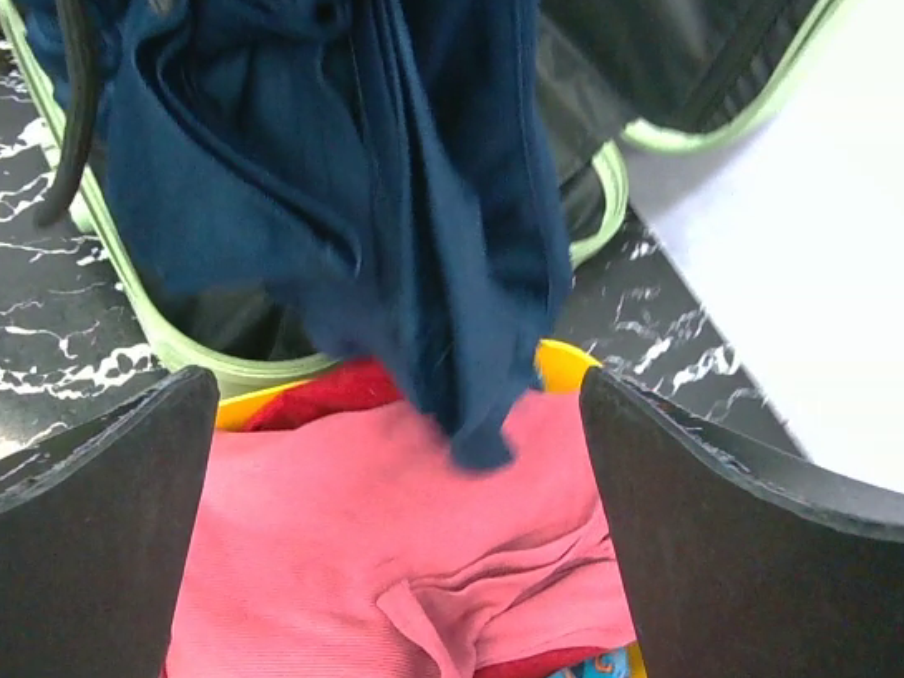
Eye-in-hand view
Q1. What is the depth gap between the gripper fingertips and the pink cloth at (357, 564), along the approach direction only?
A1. Around 2.7 centimeters to go.

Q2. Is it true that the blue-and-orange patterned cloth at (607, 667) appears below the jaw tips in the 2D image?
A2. Yes.

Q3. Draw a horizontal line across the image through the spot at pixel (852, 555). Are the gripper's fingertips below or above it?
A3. The gripper's fingertips appear above the spot at pixel (852, 555) in the image.

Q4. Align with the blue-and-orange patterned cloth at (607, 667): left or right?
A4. The answer is right.

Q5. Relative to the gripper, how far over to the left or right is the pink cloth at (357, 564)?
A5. Close to 2.1 centimeters to the left.

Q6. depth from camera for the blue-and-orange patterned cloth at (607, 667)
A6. About 33.4 centimeters.

